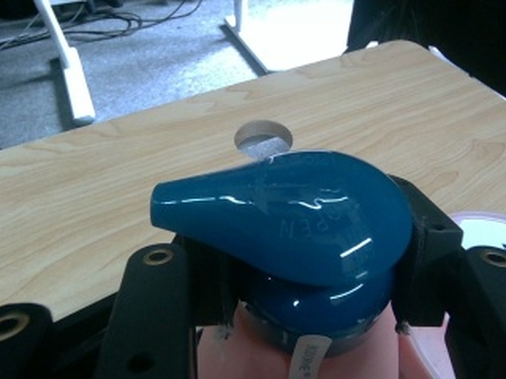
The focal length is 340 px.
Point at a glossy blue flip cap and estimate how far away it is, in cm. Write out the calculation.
Pixel: (304, 212)
Edges: (152, 218), (410, 218)
Span in the image = 410 - 152 = 258 px
Actual span ≈ 5.5 cm
Distance = focal length * actual span / span in the image = 340 * 5.5 / 258 = 7.2 cm
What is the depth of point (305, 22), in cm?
173.7
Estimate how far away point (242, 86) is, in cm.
34.6
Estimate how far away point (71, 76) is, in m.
1.31
